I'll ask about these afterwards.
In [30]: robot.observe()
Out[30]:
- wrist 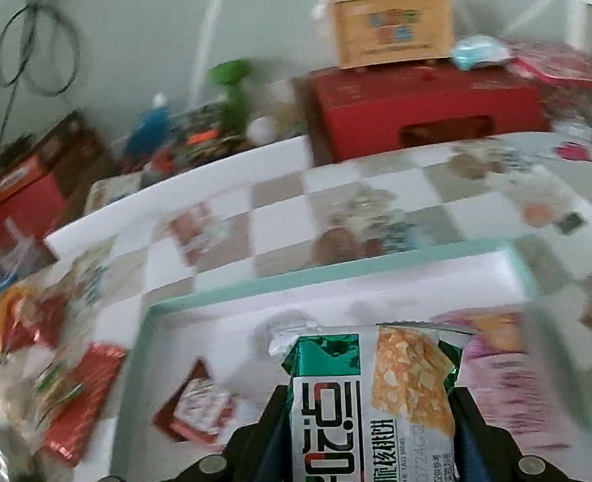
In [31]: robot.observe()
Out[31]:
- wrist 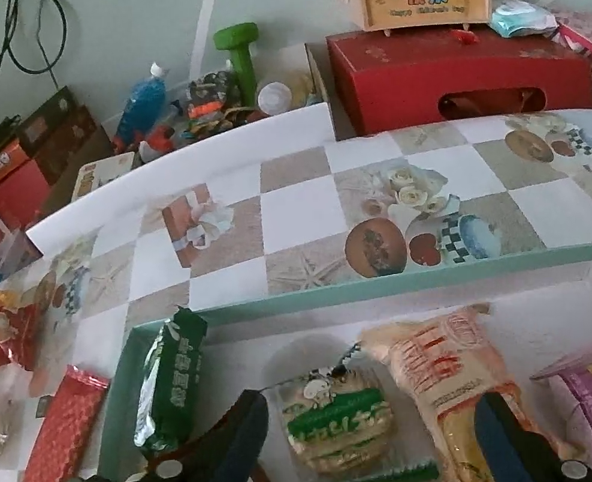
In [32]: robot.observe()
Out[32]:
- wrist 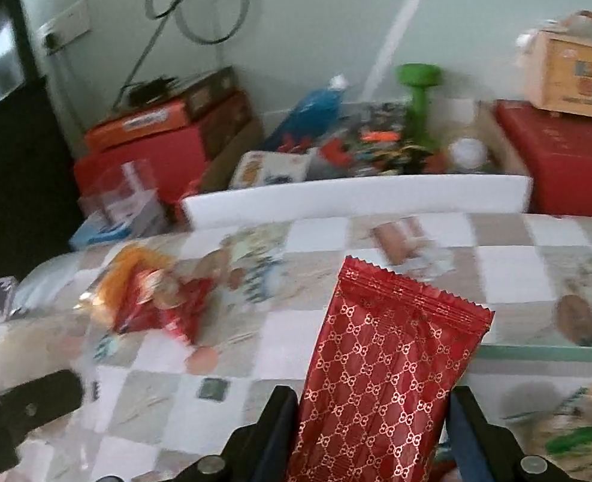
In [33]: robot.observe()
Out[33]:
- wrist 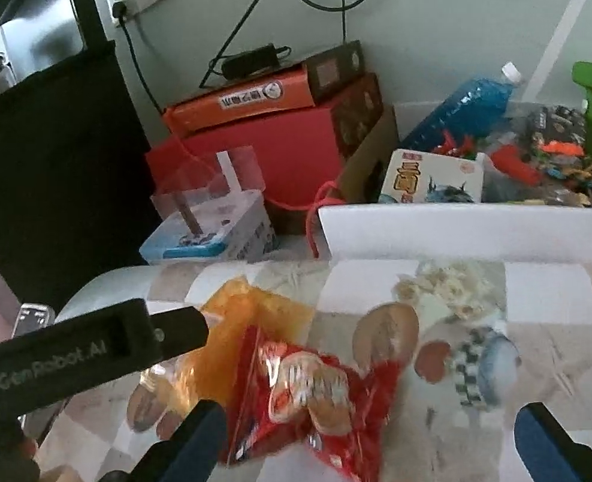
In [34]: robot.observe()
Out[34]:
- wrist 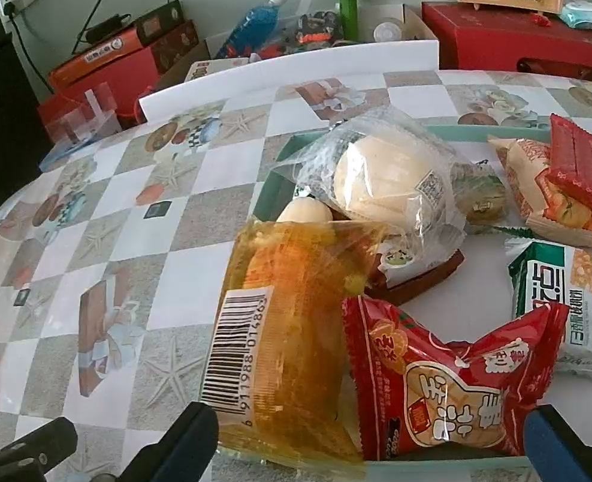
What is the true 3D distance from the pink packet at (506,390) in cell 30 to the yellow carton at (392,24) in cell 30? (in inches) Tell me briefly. Estimated: 22.9 inches.
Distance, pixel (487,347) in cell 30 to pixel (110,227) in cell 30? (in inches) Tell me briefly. Close to 18.5 inches.
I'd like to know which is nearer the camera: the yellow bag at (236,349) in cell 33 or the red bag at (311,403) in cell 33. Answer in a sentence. The red bag is nearer.
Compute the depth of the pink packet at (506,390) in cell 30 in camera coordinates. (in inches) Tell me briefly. Approximately 6.0 inches.
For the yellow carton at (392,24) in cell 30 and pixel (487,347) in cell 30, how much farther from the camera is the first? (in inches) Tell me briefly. Around 13.9 inches, I think.
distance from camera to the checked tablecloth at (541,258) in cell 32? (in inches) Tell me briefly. 11.1 inches, roughly.
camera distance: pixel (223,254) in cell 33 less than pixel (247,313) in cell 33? no
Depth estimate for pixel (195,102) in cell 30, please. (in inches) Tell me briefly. Approximately 27.2 inches.
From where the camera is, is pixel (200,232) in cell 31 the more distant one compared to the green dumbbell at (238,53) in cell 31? no
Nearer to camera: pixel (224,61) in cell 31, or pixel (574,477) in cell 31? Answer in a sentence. Pixel (574,477) in cell 31 is closer to the camera.
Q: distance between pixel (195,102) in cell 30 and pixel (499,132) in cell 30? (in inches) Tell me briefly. Somewhere around 21.9 inches.
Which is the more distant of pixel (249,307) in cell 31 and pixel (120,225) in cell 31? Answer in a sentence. Pixel (120,225) in cell 31 is deeper.
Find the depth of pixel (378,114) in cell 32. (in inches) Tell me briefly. About 22.4 inches.
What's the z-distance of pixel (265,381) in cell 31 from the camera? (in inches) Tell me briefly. Approximately 7.6 inches.
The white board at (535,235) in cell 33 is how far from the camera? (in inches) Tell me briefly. Roughly 8.8 inches from the viewpoint.
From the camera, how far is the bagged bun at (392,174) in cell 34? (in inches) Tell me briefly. 6.4 inches from the camera.
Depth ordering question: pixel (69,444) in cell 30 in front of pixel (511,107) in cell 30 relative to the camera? yes
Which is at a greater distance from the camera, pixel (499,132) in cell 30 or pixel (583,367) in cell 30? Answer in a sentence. It would be pixel (499,132) in cell 30.
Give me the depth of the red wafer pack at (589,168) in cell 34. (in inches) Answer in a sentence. It's 6.6 inches away.
